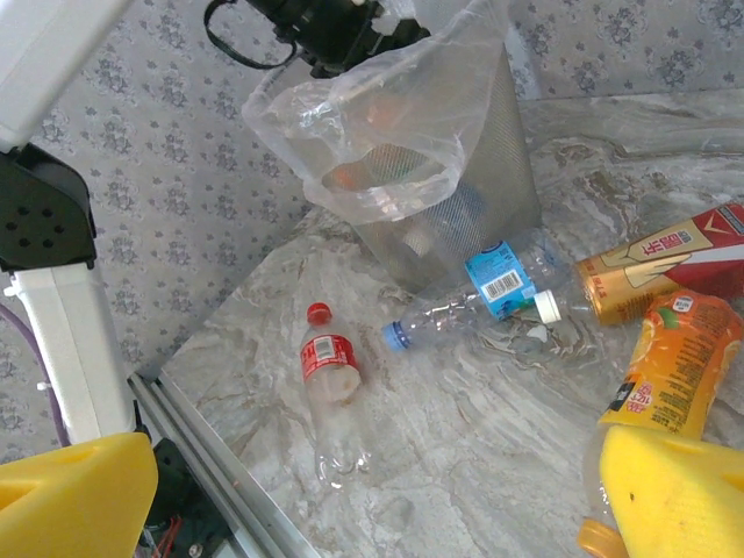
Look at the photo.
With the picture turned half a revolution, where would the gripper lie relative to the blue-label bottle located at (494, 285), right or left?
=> right
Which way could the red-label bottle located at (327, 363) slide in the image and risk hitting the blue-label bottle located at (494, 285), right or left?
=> right
